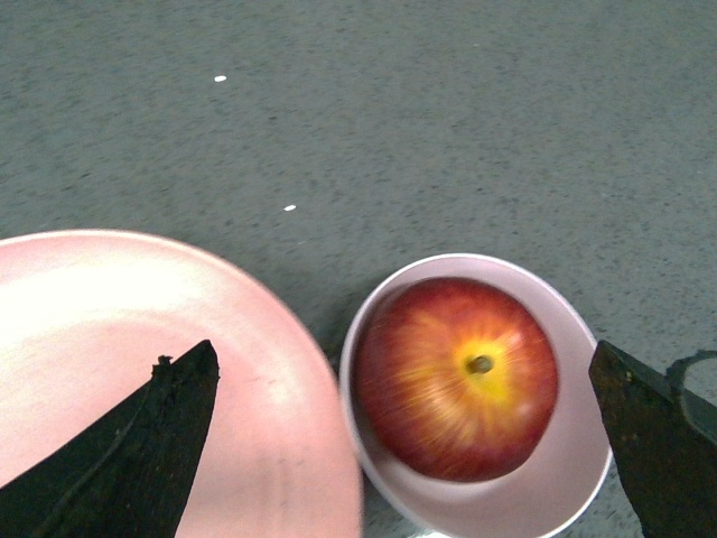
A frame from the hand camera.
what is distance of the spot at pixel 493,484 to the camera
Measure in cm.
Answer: 19.5 cm.
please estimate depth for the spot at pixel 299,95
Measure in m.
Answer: 0.295 m.
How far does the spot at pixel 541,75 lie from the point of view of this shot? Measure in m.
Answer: 0.351 m.
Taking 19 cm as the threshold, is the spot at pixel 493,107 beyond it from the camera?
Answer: Yes.
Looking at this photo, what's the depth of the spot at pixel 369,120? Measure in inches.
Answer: 11.7 in.
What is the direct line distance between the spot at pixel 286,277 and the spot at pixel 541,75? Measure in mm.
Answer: 269 mm.
